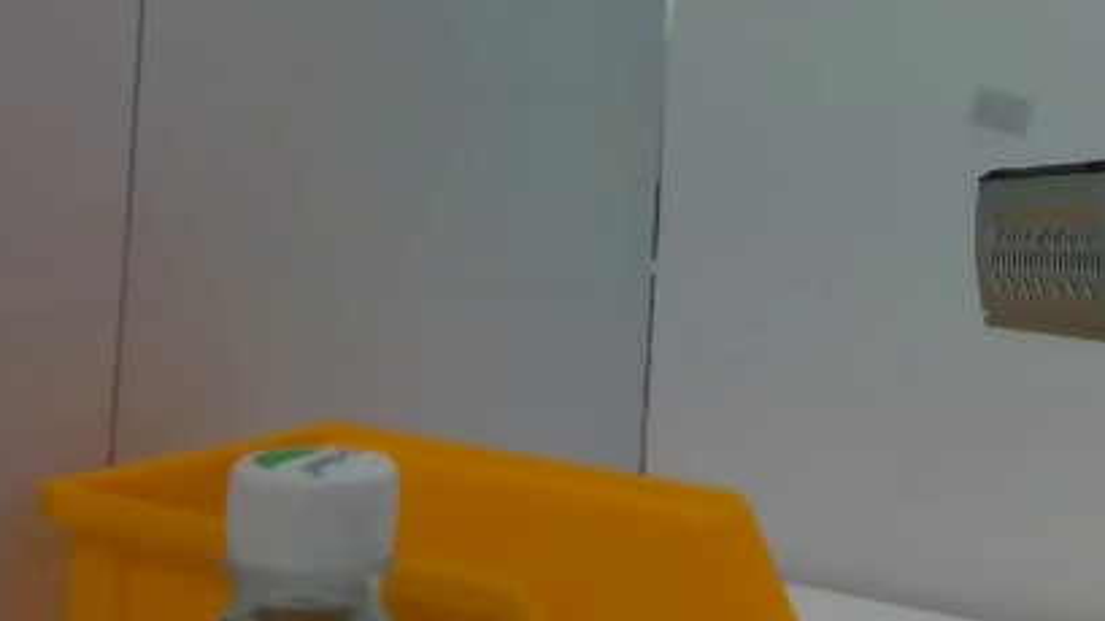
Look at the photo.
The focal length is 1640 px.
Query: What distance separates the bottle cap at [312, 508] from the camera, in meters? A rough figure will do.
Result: Around 0.30 m
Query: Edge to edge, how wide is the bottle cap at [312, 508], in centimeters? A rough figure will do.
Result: Around 3 cm
